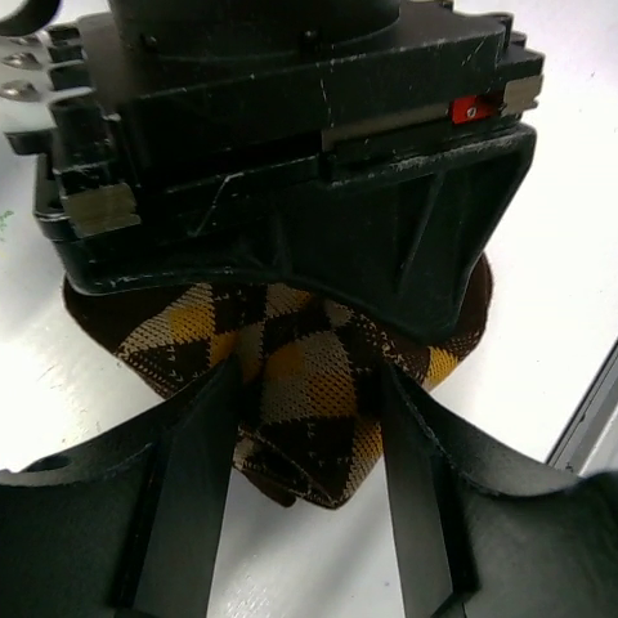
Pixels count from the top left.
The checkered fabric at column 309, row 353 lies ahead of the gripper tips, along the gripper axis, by 0.7 centimeters.
